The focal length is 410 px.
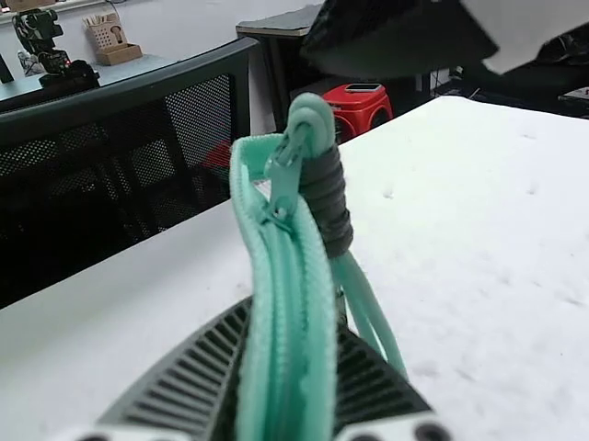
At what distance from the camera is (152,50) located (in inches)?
89.13

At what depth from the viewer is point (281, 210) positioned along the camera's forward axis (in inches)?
4.89

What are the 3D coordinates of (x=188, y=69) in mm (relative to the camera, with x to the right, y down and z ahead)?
(-137, -197, 529)

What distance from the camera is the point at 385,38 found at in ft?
0.382

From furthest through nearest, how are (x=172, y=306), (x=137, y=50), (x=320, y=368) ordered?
1. (x=137, y=50)
2. (x=172, y=306)
3. (x=320, y=368)

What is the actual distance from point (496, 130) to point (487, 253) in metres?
0.272

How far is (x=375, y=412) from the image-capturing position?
8.6 cm

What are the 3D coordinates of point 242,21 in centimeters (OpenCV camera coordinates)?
(-31.8, -121.1, 248.7)

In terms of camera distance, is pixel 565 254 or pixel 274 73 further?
pixel 274 73

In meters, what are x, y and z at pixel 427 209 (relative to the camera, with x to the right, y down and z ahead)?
(0.157, -0.018, 0.497)

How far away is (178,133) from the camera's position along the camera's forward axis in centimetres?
59.6

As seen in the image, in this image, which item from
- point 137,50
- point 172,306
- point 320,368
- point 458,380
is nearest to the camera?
point 320,368

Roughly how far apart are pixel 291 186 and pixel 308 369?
0.053 m

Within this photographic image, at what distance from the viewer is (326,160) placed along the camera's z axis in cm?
12.5

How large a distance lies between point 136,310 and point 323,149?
38.4 cm

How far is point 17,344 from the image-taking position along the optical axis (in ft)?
1.444

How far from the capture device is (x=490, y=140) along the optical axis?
1.937ft

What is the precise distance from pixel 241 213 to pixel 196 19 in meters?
2.555

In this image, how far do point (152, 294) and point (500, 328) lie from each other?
0.346 meters

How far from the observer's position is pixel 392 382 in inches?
3.66

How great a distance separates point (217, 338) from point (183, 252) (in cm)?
41.9

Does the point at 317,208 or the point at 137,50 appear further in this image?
the point at 137,50

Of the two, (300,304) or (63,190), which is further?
(63,190)
